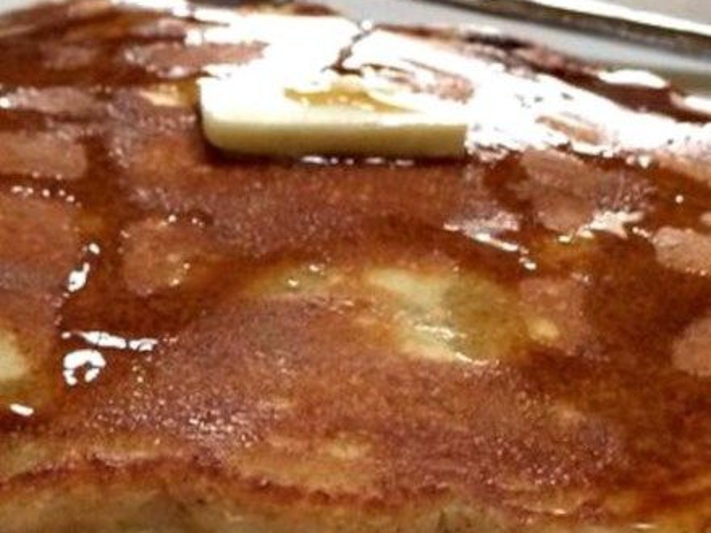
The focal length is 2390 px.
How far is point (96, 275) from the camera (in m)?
0.32
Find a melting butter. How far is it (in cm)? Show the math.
Position in the image: (328, 117)
Endpoints: (199, 104), (467, 126)
Span in the image = √((467 − 199)² + (126 − 104)²) = 269 px
True span ≈ 3.8 cm
Depth = focal length × true span ÷ span in the image = 2390 × 3.8 ÷ 269 = 33.8 cm
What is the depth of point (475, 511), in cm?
29.0
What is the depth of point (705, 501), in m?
0.29
